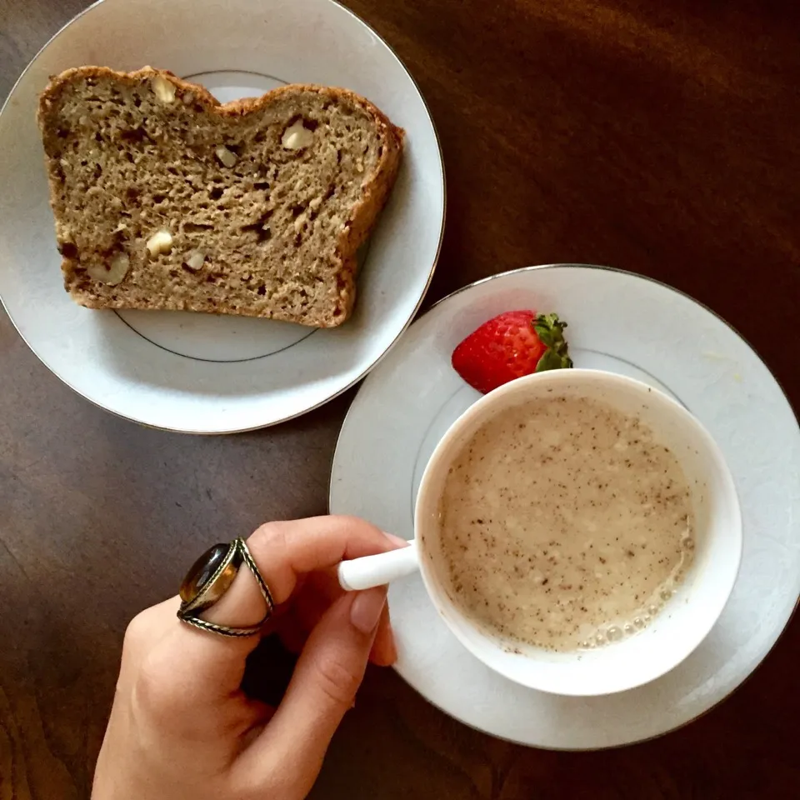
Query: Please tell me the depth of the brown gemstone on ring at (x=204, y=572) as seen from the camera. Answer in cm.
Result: 33.3 cm
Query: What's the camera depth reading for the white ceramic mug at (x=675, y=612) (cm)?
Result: 33.6 cm
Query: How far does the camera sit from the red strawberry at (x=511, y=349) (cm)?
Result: 35.4 cm
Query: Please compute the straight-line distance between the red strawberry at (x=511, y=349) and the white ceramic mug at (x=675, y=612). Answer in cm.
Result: 9.2 cm
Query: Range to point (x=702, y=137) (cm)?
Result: 37.9 cm
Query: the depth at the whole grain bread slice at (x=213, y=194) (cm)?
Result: 38.8 cm
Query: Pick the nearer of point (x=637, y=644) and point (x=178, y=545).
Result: Point (x=637, y=644)
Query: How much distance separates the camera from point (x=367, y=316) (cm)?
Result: 38.4 cm
